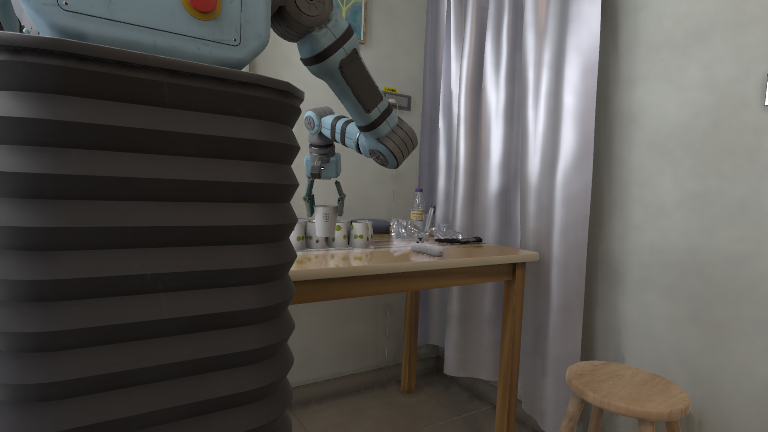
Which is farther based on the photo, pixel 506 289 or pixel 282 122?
pixel 506 289

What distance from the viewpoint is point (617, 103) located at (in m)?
1.43

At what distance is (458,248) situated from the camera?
56.45 inches

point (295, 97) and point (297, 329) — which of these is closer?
point (295, 97)

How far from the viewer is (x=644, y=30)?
1.35 m

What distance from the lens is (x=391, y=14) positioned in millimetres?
1906

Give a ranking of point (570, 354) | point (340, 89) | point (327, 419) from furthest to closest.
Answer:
point (327, 419)
point (570, 354)
point (340, 89)

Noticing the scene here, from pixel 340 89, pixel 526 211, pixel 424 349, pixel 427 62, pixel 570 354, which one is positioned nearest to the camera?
pixel 340 89

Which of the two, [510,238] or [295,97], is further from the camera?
[510,238]

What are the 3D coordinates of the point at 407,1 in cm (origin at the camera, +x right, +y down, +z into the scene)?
(10.9, -99.4, 194.6)

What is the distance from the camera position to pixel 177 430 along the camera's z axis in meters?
0.43

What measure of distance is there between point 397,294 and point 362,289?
967mm

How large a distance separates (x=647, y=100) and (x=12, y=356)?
1600 mm

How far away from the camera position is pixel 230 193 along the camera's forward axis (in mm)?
435

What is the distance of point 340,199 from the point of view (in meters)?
1.07

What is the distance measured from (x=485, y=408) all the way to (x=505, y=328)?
0.61 m

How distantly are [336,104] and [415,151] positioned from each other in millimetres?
459

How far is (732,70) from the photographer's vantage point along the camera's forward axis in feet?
3.79

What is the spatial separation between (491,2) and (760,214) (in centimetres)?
122.4

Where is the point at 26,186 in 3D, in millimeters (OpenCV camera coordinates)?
(-301, -25, 353)

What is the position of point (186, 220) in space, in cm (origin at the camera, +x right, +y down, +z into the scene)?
(-19.3, 0.4, 41.1)

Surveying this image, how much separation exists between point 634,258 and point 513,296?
409 millimetres

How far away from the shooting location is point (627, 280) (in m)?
1.40
